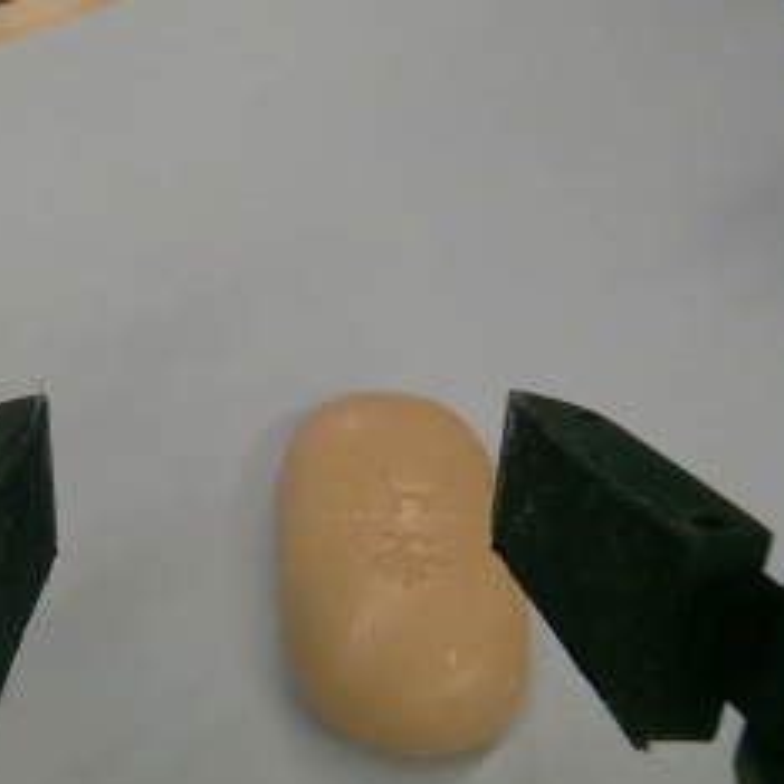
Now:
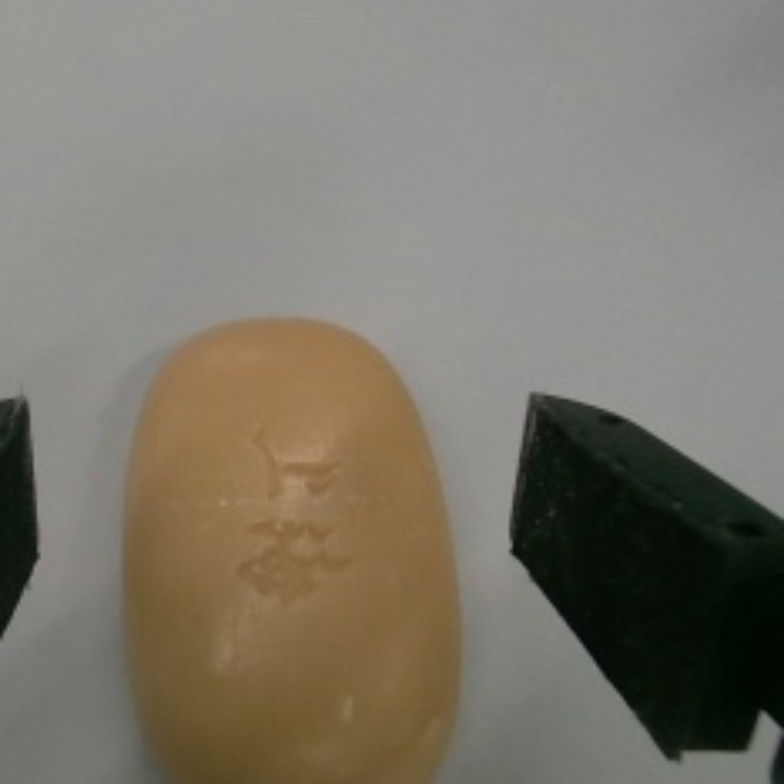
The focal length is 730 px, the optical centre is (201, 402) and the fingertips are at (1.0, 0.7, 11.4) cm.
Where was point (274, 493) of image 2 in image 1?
[394, 510]
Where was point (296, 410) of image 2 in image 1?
[407, 455]
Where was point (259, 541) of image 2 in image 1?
[386, 542]
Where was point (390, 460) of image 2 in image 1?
[475, 493]
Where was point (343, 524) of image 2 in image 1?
[445, 534]
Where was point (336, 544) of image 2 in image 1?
[441, 548]
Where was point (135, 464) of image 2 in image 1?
[285, 486]
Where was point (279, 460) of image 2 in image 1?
[397, 488]
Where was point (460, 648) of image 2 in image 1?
[531, 629]
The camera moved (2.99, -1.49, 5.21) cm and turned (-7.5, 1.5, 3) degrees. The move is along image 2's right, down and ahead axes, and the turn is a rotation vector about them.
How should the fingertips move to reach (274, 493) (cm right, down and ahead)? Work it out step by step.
Same point in image 1: (394, 510)
Lens distortion: small
Corrected for the turn = (394, 510) rotated by (7.5, -1.5, -3) degrees = (375, 404)
Disparity in x = 375 - 274 = 101 px
Pixels from centre = 375 - 201 = 174 px
Depth = (focal length * move right - pixels from centre * move ahead) / disparity = (730 * 2.99 - 174 * 5.21) / 101 = (2182.7 - 906.54) / 101 = 1276.16 / 101 = 12.6 cm
Right of the camera = (x - centre x) * depth / focal length = (274 - 201) * 12.6 / 730 = 1.3 cm
Down from the camera = (y - centre y) * depth / focal length = (493 - 402) * 12.6 / 730 = 1.6 cm
From the fingertips = (right, down, depth) - fingertips = (1.3, 1.6, 12.6) - (1.0, 0.7, 11.4) = (0.3, 0.9, 1.2) cm
Between the fingers? maybe
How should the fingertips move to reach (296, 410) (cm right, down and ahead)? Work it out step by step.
Same point in image 1: (407, 455)
Lens distortion: small
Corrected for the turn = (407, 455) rotated by (7.5, -1.5, -3) degrees = (386, 349)
Disparity in x = 386 - 296 = 90 px
Pixels from centre = 386 - 201 = 185 px
Depth = (focal length * move right - pixels from centre * move ahead) / disparity = (730 * 2.99 - 185 * 5.21) / 90 = (2182.7 - 963.85) / 90 = 1218.85 / 90 = 13.5 cm
Right of the camera = (x - centre x) * depth / focal length = (296 - 201) * 13.5 / 730 = 1.8 cm
Down from the camera = (y - centre y) * depth / focal length = (410 - 402) * 13.5 / 730 = 0.1 cm
From the fingertips = (right, down, depth) - fingertips = (1.8, 0.1, 13.5) - (1.0, 0.7, 11.4) = (0.8, -0.6, 2.1) cm
Between the fingers? no
